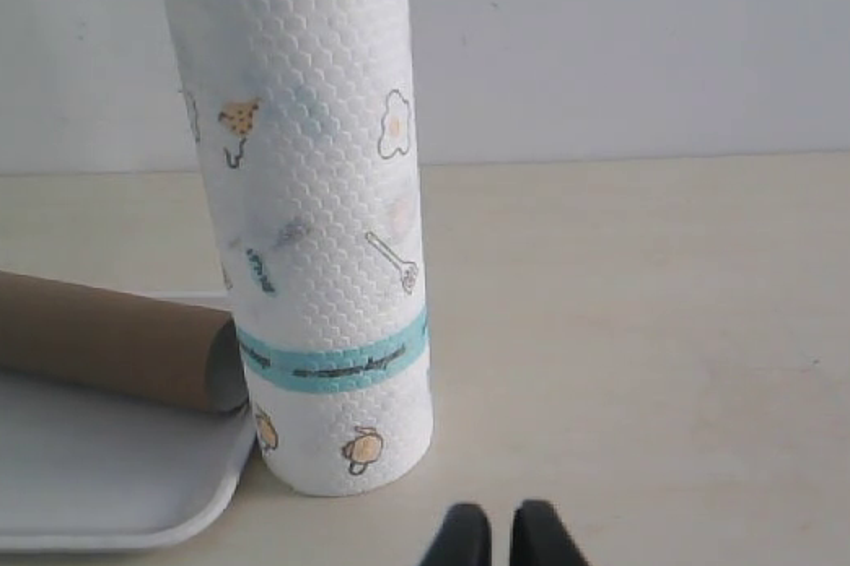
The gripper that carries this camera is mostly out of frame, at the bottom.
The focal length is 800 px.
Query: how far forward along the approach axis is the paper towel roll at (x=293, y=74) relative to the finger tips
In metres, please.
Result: Roughly 0.177 m.
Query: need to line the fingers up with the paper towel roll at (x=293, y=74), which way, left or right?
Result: Left.
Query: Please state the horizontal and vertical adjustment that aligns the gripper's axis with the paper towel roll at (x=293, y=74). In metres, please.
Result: 0.067 m to the left; 0.063 m up.
